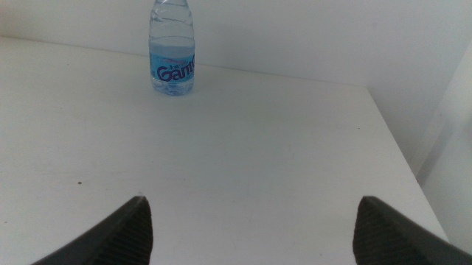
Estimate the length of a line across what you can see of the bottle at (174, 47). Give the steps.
Physical size ≈ 6.4 cm
Edge pixels: (149, 47), (194, 47)
Size in the image = 194 − 149 = 45 px
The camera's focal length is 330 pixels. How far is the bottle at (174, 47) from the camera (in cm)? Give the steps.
Depth = focal length × physical size / size in the image = 330 × 6.4 / 45 = 46.9 cm
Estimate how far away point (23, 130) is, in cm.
39.9
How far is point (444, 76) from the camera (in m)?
0.620
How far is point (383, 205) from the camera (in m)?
0.107
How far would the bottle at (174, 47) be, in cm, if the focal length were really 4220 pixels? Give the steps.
Depth = focal length × physical size / size in the image = 4220 × 6.4 / 45 = 600.2 cm
